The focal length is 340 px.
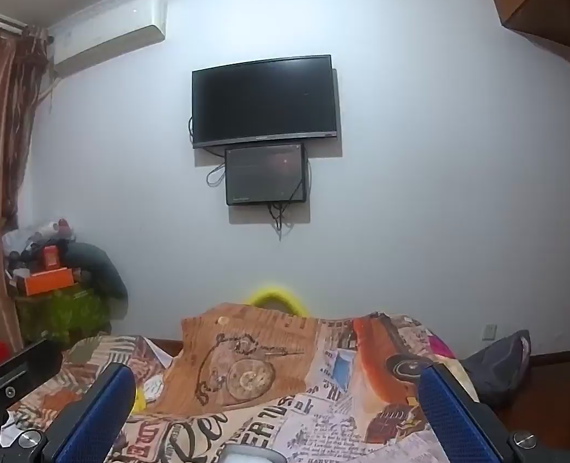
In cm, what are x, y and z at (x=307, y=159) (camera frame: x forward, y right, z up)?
(166.4, 11.1, 36.0)

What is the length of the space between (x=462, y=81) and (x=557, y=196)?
0.84 m

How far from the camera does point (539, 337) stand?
154.6 centimetres

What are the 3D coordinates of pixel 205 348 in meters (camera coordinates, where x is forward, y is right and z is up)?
(0.872, -0.221, -0.319)

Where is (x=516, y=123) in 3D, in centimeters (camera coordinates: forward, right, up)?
(148.3, 127.5, 63.9)

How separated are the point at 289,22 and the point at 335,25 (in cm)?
25.2

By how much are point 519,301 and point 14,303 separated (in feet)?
9.60

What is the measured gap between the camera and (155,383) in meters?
0.88

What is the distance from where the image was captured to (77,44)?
168.8cm

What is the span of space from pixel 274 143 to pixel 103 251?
1.12 meters

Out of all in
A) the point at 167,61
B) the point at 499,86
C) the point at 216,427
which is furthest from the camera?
the point at 167,61

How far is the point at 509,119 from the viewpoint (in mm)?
1489

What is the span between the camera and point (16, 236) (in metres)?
1.61

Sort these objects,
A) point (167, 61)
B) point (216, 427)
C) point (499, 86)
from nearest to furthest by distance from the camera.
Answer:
point (216, 427) < point (499, 86) < point (167, 61)

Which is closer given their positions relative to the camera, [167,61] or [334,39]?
[334,39]

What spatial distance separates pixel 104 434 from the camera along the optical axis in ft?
0.25

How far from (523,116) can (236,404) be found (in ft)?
6.47

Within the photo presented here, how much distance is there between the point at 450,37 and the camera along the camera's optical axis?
150.1 centimetres

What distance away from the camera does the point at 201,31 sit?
169.4 cm

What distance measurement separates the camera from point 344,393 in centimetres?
66.1

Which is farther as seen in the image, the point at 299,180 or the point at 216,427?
the point at 299,180

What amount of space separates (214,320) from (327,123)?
1.09 metres
